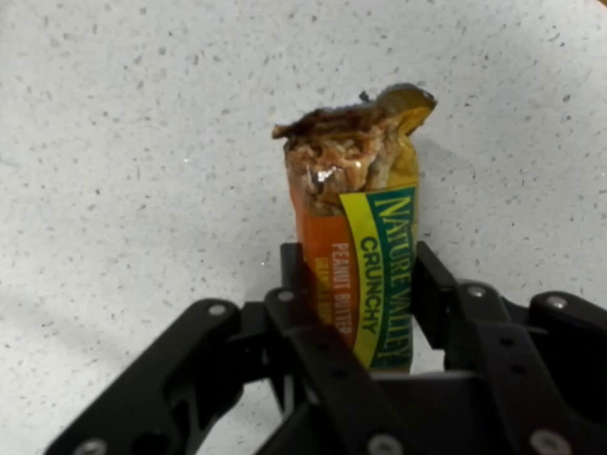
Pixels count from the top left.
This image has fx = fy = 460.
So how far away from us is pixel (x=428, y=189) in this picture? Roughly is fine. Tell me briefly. The depth at pixel (x=428, y=189) is 8 inches.
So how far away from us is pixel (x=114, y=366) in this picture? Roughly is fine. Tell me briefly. The depth at pixel (x=114, y=366) is 8 inches.
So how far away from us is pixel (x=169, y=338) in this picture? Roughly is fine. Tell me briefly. The depth at pixel (x=169, y=338) is 4 inches.
